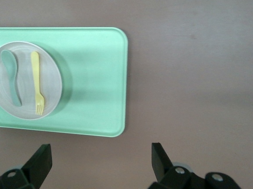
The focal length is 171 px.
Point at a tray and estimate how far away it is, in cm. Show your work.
Position in the image: (98, 88)
Edges: (51, 27), (51, 131)
Size in pixels = 131 − 27 = 104 px
True size ≈ 27.0 cm
Distance from the camera = focal length × true size ÷ size in pixels = 171 × 27.0 ÷ 104 = 44.4 cm
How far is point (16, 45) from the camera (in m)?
0.411
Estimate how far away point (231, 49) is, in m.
0.358
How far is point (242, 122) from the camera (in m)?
0.389
